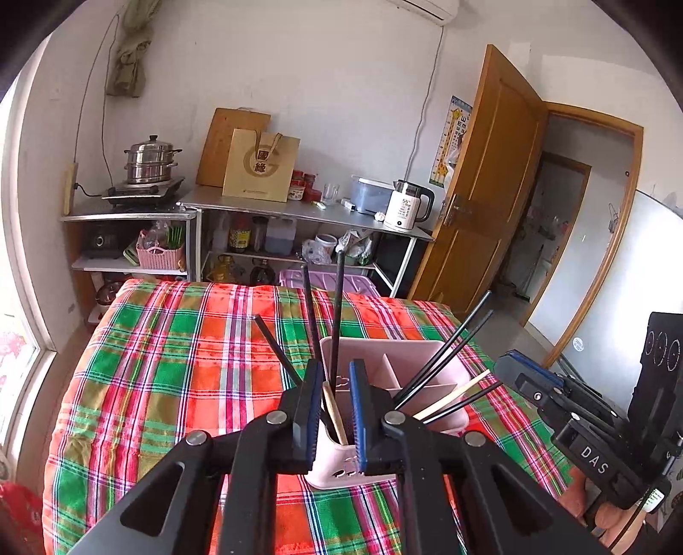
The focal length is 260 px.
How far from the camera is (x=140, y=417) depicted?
0.220 m

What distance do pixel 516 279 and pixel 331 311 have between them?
3804mm

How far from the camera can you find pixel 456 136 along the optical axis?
1418mm

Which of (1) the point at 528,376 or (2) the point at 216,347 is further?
(2) the point at 216,347

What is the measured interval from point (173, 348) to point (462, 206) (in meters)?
1.406

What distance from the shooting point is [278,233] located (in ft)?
4.454

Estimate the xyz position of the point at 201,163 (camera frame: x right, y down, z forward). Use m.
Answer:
(-0.715, -0.707, 1.105)

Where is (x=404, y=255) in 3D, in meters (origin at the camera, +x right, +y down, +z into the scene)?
(0.345, -0.225, 1.320)

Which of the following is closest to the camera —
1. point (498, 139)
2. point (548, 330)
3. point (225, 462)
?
point (225, 462)

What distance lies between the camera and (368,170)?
4.707ft

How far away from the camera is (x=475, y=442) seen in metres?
0.063

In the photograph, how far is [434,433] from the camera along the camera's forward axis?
0.239ft

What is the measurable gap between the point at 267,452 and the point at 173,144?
5.130 feet

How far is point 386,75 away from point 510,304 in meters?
3.014

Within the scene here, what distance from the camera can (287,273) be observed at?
4.684 feet

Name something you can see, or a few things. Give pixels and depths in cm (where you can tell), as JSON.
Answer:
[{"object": "pink utensil holder", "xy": [383, 384]}, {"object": "plaid-covered worktop", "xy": [170, 384], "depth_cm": 27.6}]

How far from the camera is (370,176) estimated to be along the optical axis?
1456 millimetres
